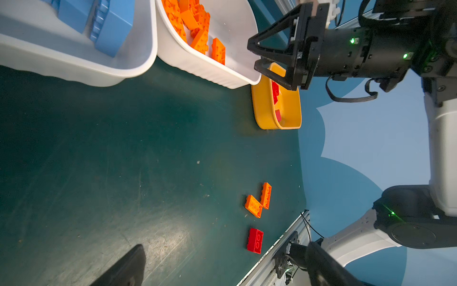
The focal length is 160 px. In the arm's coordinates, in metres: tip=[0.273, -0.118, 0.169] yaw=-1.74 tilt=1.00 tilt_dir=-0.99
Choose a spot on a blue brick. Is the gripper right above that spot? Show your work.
Blue brick: at (113, 19)
Spot straight below the gripper: (129, 208)
Gap right in the picture ~ -0.046 m
Gap up in the picture ~ 0.171 m
Picture right, in the arm's axes = (cos(yaw), sin(yaw)) = (cos(-1.74), sin(-1.74)) = (-0.168, -0.986)
Picture up, in the arm's axes = (-sin(yaw), cos(yaw)) = (0.986, -0.168)
Move = gap right * picture right + gap up * picture up = -0.046 * (-0.168, -0.986) + 0.171 * (0.986, -0.168) = (0.176, 0.017) m
Target = tip + move = (0.273, -0.118) + (0.176, 0.017) = (0.449, -0.101) m
Distance to move = sqrt(0.176**2 + 0.017**2) = 0.177 m
Lined up (within 0.02 m)? 0.177 >= 0.02, so no
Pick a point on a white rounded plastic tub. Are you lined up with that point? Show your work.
White rounded plastic tub: at (232, 23)
Spot straight below the gripper: (129, 208)
Gap right in the picture ~ 0.174 m
Gap up in the picture ~ 0.355 m
Picture right, in the arm's axes = (cos(yaw), sin(yaw)) = (cos(-1.74), sin(-1.74)) = (-0.168, -0.986)
Picture up, in the arm's axes = (-sin(yaw), cos(yaw)) = (0.986, -0.168)
Move = gap right * picture right + gap up * picture up = 0.174 * (-0.168, -0.986) + 0.355 * (0.986, -0.168) = (0.321, -0.231) m
Target = tip + move = (0.273, -0.118) + (0.321, -0.231) = (0.594, -0.349) m
Distance to move = sqrt(0.321**2 + (-0.231)**2) = 0.395 m
Lined up (within 0.02 m)? 0.395 >= 0.02, so no
